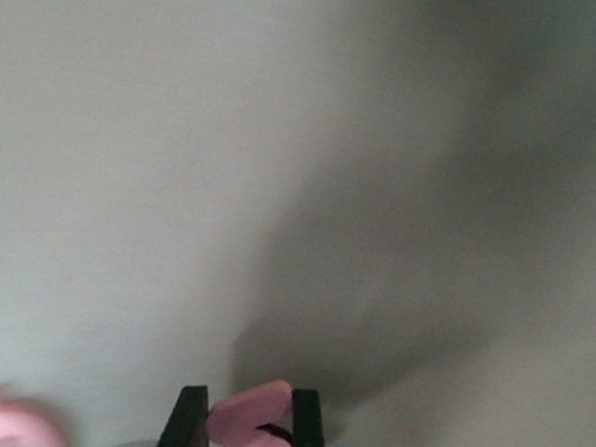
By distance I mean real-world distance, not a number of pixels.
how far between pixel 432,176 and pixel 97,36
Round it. Roughly 11 cm.
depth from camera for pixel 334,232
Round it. Roughly 17 cm.
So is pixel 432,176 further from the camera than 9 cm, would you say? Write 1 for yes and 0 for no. 1
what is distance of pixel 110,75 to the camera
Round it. Roughly 16 cm.
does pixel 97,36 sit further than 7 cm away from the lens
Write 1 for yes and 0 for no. 1
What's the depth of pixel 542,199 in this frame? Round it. Roughly 17 cm.
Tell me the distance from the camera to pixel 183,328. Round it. Roughly 17 cm.
